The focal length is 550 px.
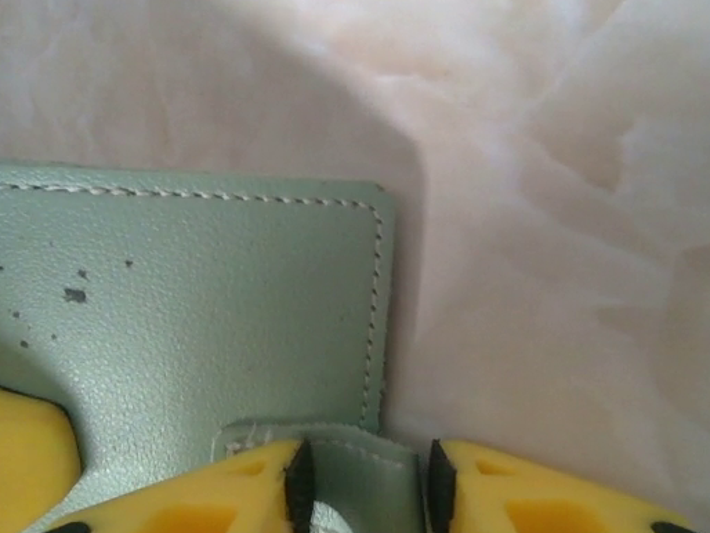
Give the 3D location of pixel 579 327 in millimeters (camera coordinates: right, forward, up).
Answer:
(32, 76, -9)

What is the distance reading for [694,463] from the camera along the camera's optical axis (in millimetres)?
70

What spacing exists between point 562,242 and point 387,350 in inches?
1.41

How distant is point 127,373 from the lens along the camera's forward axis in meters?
0.101

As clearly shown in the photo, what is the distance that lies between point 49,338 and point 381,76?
2.93 inches

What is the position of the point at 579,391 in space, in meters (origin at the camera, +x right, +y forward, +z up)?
(0.032, 0.077, -0.018)

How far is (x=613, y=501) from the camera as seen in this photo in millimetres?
68

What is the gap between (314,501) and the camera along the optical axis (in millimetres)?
94

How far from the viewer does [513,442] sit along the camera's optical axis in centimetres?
8.5

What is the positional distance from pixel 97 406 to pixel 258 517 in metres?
0.052

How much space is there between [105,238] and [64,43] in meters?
0.069

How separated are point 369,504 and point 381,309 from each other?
32 mm

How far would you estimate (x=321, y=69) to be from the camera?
93mm

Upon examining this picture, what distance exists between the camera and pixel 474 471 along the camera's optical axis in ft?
0.254

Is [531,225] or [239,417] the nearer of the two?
[531,225]

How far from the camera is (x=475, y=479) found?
0.244 ft

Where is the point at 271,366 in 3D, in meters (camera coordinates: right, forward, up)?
(-0.015, 0.096, -0.018)

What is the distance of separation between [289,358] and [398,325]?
20mm

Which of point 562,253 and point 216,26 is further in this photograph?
point 216,26

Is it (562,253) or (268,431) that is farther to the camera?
(268,431)

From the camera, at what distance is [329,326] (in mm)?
92
